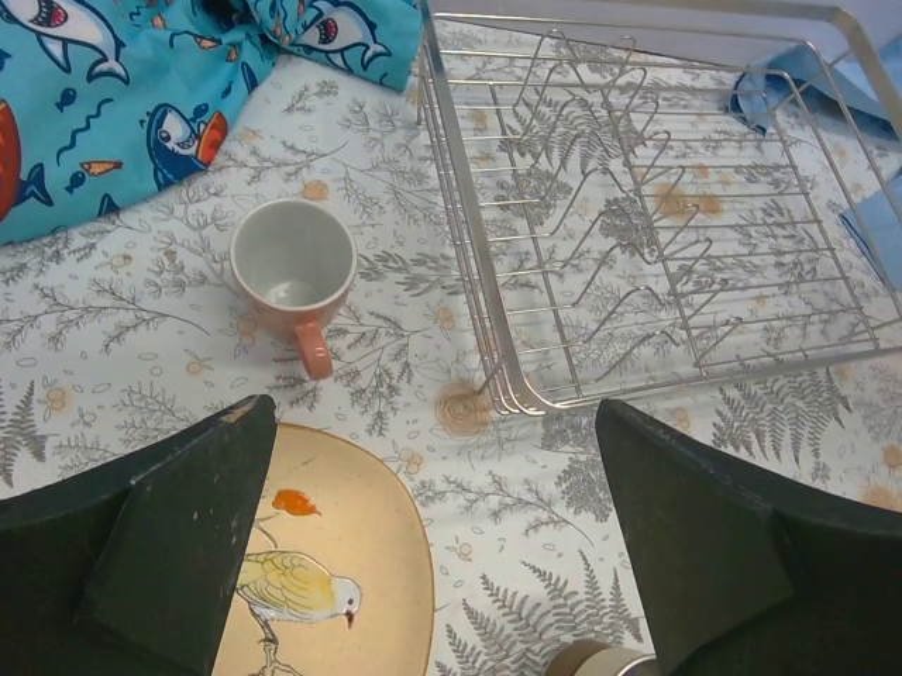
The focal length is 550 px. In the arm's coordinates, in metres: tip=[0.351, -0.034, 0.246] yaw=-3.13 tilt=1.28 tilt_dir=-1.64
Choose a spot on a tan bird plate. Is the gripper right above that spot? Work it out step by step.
Tan bird plate: at (333, 595)
Spot straight below the gripper: (346, 500)
Offset right in the picture ≈ -0.004 m
Offset up in the picture ≈ -0.054 m
Picture right, in the arm's axes = (cos(yaw), sin(yaw)) = (cos(-3.13), sin(-3.13)) = (-1.000, -0.012)
Picture up, in the arm's axes = (-sin(yaw), cos(yaw)) = (0.012, -1.000)
Move = offset right * picture right + offset up * picture up = -0.004 * (-1.000, -0.012) + (-0.054) * (0.012, -1.000) = (0.003, 0.054) m
New position = tip + move = (0.351, -0.034) + (0.003, 0.054) = (0.354, 0.020) m
Distance to move = sqrt(0.003^2 + 0.054^2) = 0.054 m
Lined up (within 0.02 m)? 0.054 >= 0.02, so no
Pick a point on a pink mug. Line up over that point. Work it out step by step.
Pink mug: at (292, 252)
Spot straight below the gripper: (346, 500)
Offset right in the picture ≈ -0.048 m
Offset up in the picture ≈ 0.148 m
Picture right, in the arm's axes = (cos(yaw), sin(yaw)) = (cos(-3.13), sin(-3.13)) = (-1.000, -0.012)
Picture up, in the arm's axes = (-sin(yaw), cos(yaw)) = (0.012, -1.000)
Move = offset right * picture right + offset up * picture up = -0.048 * (-1.000, -0.012) + 0.148 * (0.012, -1.000) = (0.050, -0.147) m
New position = tip + move = (0.351, -0.034) + (0.050, -0.147) = (0.401, -0.181) m
Distance to move = sqrt(0.050^2 + (-0.147)^2) = 0.155 m
Lined up before moving (within 0.02 m)? 0.155 >= 0.02, so no
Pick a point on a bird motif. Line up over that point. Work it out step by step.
Bird motif: at (283, 585)
Spot straight below the gripper: (346, 500)
Offset right in the picture ≈ -0.033 m
Offset up in the picture ≈ -0.049 m
Picture right, in the arm's axes = (cos(yaw), sin(yaw)) = (cos(-3.13), sin(-3.13)) = (-1.000, -0.012)
Picture up, in the arm's axes = (-sin(yaw), cos(yaw)) = (0.012, -1.000)
Move = offset right * picture right + offset up * picture up = -0.033 * (-1.000, -0.012) + (-0.049) * (0.012, -1.000) = (0.032, 0.049) m
New position = tip + move = (0.351, -0.034) + (0.032, 0.049) = (0.383, 0.015) m
Distance to move = sqrt(0.032^2 + 0.049^2) = 0.059 m
Lined up before moving (within 0.02 m)? 0.059 >= 0.02, so no
